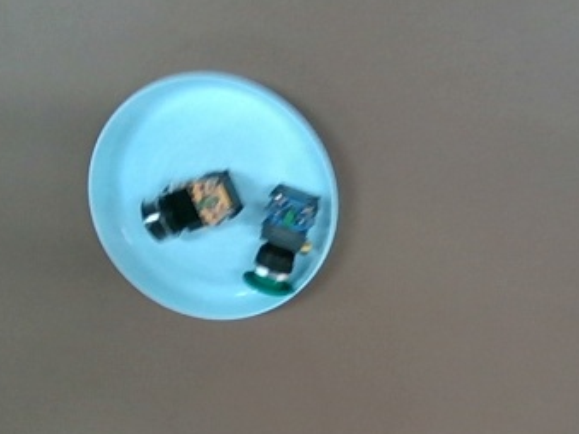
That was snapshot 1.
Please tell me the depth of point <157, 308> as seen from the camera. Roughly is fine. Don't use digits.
Fifty-five centimetres.
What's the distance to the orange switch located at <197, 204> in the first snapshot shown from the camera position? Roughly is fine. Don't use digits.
Forty-nine centimetres.
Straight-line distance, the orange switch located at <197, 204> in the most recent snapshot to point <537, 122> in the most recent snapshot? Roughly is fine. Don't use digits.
Twenty-five centimetres.
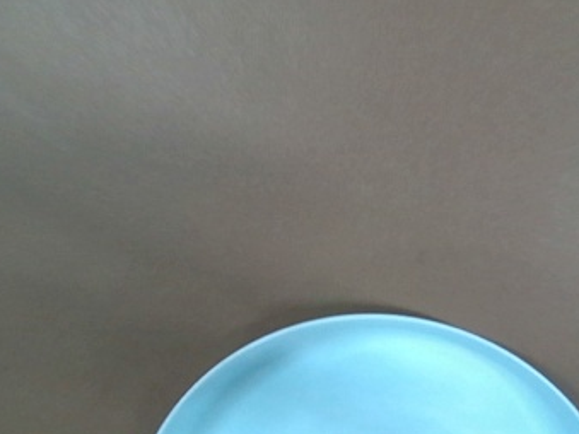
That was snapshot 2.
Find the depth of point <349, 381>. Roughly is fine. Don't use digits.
Twenty-five centimetres.
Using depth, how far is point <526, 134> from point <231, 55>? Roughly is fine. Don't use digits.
Eleven centimetres.
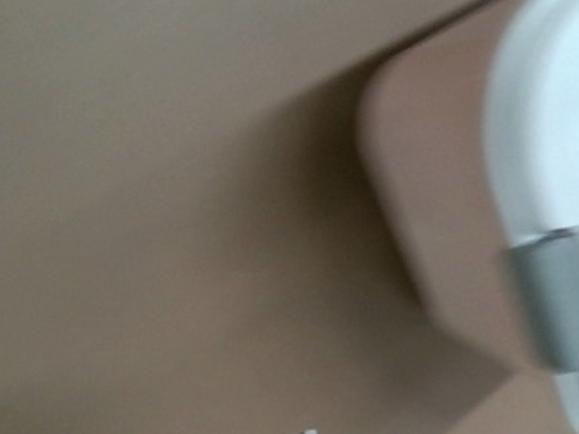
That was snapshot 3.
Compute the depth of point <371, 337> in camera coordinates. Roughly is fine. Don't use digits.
Forty-two centimetres.
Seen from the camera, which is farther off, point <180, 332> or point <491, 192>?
Point <180, 332>.
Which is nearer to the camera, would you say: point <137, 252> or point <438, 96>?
Point <438, 96>.
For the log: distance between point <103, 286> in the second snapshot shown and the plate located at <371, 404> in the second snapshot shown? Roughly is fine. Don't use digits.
Eleven centimetres.
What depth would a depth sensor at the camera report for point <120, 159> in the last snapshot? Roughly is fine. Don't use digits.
Thirty-four centimetres.
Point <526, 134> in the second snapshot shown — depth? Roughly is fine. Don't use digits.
Twenty-three centimetres.
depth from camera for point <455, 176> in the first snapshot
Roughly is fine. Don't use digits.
Forty-eight centimetres.
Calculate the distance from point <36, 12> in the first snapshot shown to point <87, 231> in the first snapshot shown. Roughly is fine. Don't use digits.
Sixteen centimetres.
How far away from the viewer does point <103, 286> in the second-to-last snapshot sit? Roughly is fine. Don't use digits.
Twenty-seven centimetres.
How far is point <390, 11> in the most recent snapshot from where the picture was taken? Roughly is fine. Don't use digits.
Thirty-nine centimetres.
